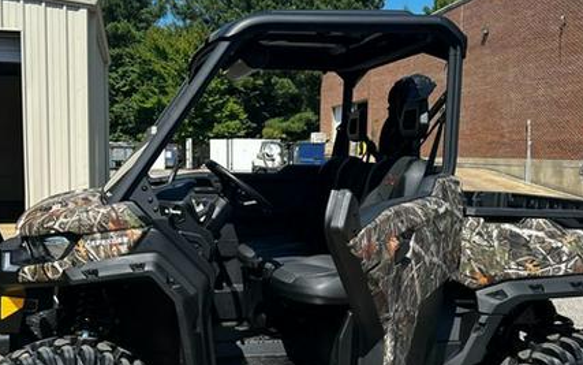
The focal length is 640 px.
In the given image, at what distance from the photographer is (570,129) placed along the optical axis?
20732mm

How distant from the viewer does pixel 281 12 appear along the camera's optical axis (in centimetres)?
295

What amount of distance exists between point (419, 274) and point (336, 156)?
2.03 metres

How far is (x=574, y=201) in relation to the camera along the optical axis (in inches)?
160

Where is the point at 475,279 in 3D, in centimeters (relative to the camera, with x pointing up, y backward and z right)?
(-46, -309, 88)

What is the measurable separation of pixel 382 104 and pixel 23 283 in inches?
109

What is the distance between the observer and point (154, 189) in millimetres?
3273

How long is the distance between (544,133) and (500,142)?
280cm

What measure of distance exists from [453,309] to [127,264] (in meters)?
1.56

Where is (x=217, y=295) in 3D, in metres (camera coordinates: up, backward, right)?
(-0.60, -3.42, -0.39)

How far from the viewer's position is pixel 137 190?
9.38 feet

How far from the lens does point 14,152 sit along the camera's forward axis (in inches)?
673

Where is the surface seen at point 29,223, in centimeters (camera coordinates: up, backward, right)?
(-17, -275, -113)

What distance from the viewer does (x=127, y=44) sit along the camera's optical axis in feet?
150

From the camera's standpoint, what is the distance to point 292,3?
1725 inches

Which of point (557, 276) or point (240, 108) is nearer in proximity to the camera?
point (557, 276)

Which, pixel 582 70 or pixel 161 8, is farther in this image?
pixel 161 8

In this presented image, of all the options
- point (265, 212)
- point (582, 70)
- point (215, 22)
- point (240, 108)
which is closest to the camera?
point (265, 212)

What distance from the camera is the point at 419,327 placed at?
9.12 feet

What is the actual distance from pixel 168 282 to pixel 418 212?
3.63ft

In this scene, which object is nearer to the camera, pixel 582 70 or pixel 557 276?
pixel 557 276

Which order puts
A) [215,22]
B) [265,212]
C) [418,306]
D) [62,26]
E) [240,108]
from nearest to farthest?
[418,306] < [265,212] < [62,26] < [240,108] < [215,22]

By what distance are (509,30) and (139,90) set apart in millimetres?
22622
